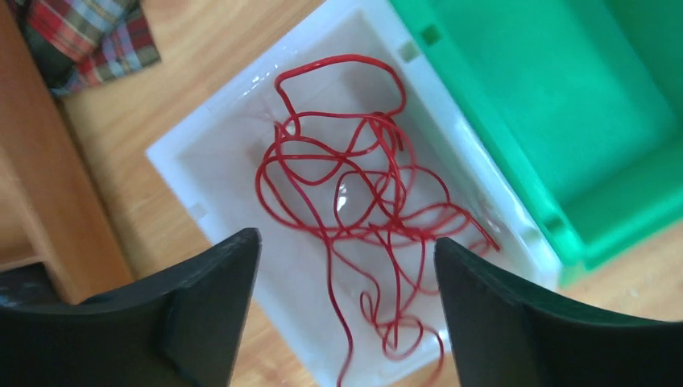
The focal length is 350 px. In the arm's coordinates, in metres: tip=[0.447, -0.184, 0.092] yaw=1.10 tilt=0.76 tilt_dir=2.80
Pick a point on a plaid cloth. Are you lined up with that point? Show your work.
Plaid cloth: at (86, 35)
Spot straight below the gripper: (361, 213)
Offset right in the image ≈ -0.172 m
Offset up in the image ≈ 0.107 m
Image right, in the arm's axes = (cos(yaw), sin(yaw)) = (cos(1.10), sin(1.10)) = (0.454, 0.891)
Image up, in the arm's axes = (-sin(yaw), cos(yaw)) = (-0.891, 0.454)
Move = offset right × image right + offset up × image up = -0.172 × (0.454, 0.891) + 0.107 × (-0.891, 0.454) = (-0.173, -0.105) m
New position = tip + move = (0.447, -0.184) + (-0.173, -0.105) = (0.274, -0.289) m
Length of the move = √((-0.173)² + (-0.105)²) = 0.202 m
Lined up (within 0.02 m)? 0.202 ≥ 0.02, so no
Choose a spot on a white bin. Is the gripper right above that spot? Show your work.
White bin: at (207, 153)
Spot straight below the gripper: (361, 213)
Offset right in the image ≈ -0.067 m
Offset up in the image ≈ 0.035 m
Image right, in the arm's axes = (cos(yaw), sin(yaw)) = (cos(1.10), sin(1.10)) = (0.454, 0.891)
Image up, in the arm's axes = (-sin(yaw), cos(yaw)) = (-0.891, 0.454)
Move = offset right × image right + offset up × image up = -0.067 × (0.454, 0.891) + 0.035 × (-0.891, 0.454) = (-0.062, -0.044) m
New position = tip + move = (0.447, -0.184) + (-0.062, -0.044) = (0.385, -0.228) m
Length of the move = √((-0.062)² + (-0.044)²) = 0.076 m
Lined up (within 0.02 m)? 0.076 ≥ 0.02, so no
